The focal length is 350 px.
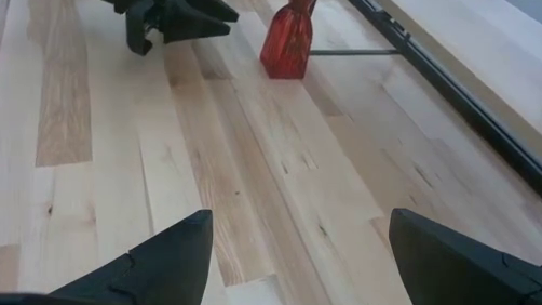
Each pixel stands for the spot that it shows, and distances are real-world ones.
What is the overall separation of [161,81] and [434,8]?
1.025 ft

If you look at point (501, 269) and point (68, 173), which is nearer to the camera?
point (501, 269)

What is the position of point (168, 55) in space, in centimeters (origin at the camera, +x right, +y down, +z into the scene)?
(-13.4, -12.6, 46.1)

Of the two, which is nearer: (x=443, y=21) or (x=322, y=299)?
(x=322, y=299)

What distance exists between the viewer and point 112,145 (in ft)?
1.11

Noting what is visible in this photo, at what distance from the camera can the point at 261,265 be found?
28.6cm

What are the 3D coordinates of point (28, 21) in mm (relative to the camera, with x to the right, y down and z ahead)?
(-311, -168, 448)

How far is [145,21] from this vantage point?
1.225 feet

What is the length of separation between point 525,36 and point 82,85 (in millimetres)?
476

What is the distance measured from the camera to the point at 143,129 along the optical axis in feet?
1.19

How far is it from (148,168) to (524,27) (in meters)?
0.42

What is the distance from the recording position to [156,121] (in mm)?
374

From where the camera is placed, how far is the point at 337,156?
397 mm

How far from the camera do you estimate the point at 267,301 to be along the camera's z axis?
267 mm

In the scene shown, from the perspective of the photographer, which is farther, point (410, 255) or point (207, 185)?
point (207, 185)

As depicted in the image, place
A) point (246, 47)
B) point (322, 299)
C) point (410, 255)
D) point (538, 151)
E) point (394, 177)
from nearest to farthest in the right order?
1. point (410, 255)
2. point (538, 151)
3. point (322, 299)
4. point (394, 177)
5. point (246, 47)

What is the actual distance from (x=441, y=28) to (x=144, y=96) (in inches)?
12.38

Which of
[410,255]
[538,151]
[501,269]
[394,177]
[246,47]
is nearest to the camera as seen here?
[501,269]

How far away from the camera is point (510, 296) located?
0.197ft

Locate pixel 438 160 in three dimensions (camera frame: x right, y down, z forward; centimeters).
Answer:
(20.6, 1.0, 43.0)

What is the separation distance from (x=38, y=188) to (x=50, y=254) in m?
0.07

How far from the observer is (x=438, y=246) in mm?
80

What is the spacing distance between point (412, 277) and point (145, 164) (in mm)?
287
